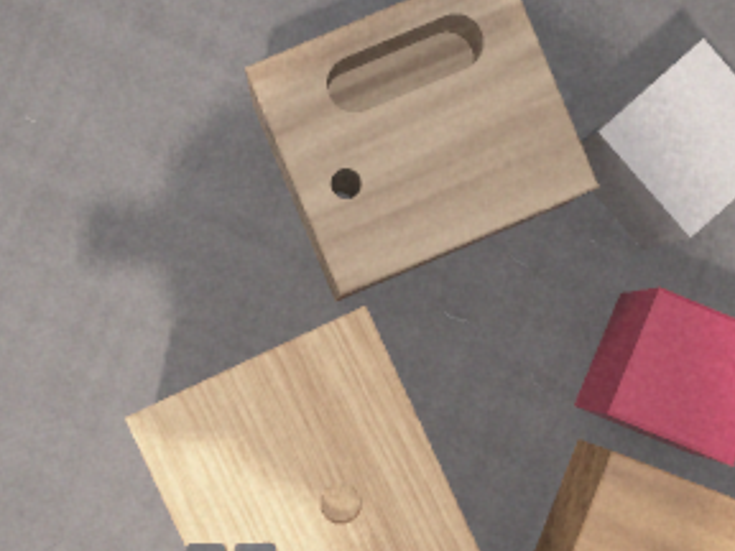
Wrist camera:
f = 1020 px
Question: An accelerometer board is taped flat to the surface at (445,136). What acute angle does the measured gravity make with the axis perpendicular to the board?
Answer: 0°

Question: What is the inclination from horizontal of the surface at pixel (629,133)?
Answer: 0°

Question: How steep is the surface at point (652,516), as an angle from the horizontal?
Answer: 0°

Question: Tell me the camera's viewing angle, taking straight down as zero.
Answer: 5°

